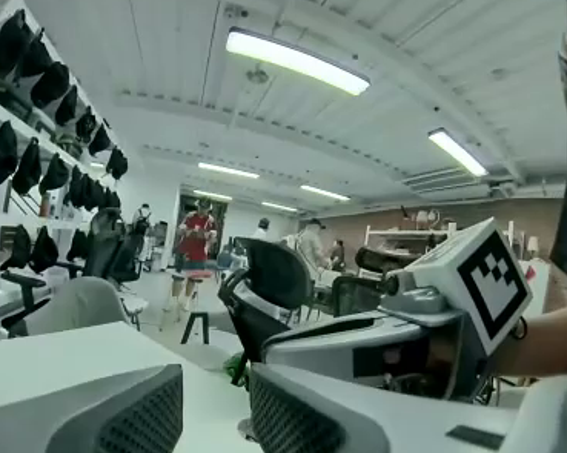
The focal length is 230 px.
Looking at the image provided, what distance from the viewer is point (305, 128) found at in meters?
3.508

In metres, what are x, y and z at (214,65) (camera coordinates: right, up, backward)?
(-0.658, 1.812, -2.252)

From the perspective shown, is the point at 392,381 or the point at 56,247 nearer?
the point at 392,381

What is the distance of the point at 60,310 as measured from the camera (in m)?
0.675

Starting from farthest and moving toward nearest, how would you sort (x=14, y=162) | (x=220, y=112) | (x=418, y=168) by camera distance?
(x=418, y=168) > (x=220, y=112) > (x=14, y=162)

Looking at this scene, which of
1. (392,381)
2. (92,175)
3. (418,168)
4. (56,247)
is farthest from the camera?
(418,168)

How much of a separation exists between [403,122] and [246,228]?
3.084 m

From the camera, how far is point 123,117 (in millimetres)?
3097

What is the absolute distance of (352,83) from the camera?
1916mm

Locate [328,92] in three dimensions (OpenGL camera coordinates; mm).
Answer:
(574, 1550, -2636)

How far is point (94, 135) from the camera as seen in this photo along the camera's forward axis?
134.9cm

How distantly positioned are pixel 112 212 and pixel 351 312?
1.447 metres

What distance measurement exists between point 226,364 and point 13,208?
548.9 cm

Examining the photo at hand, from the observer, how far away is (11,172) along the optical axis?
0.518 meters

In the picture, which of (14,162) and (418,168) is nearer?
(14,162)

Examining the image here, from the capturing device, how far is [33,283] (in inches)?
25.98

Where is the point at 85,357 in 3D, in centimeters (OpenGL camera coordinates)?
(-41.5, -28.6, -33.3)

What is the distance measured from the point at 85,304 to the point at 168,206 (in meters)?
3.612

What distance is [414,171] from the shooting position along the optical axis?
14.072ft

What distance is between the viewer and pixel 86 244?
131.5 centimetres

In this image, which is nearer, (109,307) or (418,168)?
(109,307)

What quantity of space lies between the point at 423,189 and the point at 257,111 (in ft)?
10.990

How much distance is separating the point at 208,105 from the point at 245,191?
1.832m
